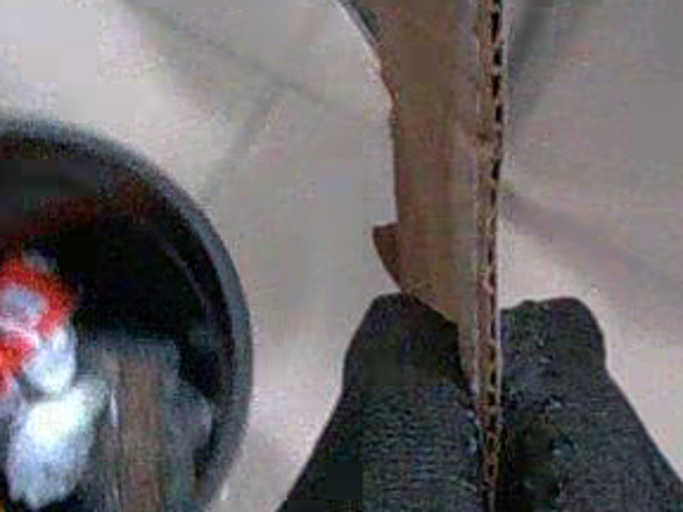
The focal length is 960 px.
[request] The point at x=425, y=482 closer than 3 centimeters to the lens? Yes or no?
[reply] No
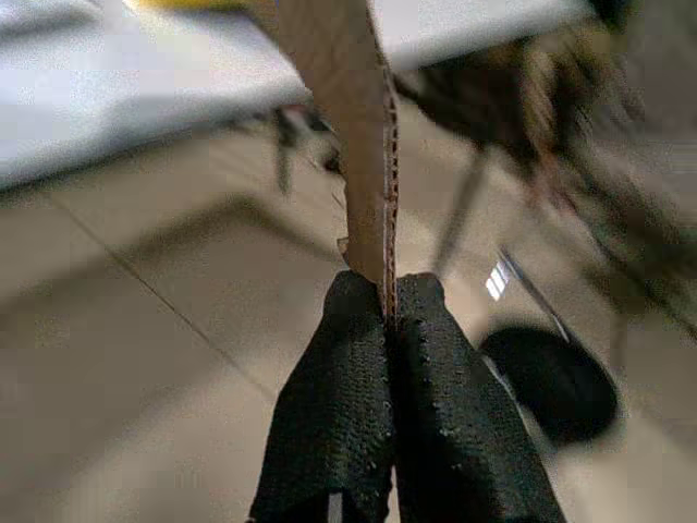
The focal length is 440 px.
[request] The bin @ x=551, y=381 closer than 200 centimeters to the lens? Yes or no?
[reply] Yes
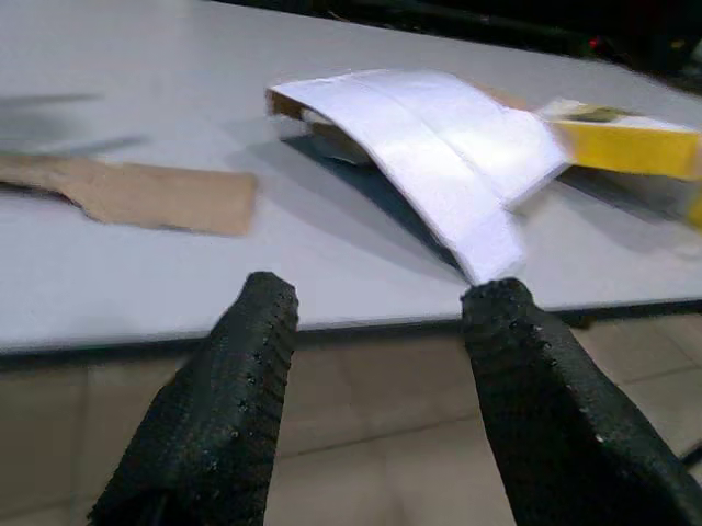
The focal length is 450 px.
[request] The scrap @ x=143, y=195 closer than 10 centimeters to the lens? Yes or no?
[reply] No
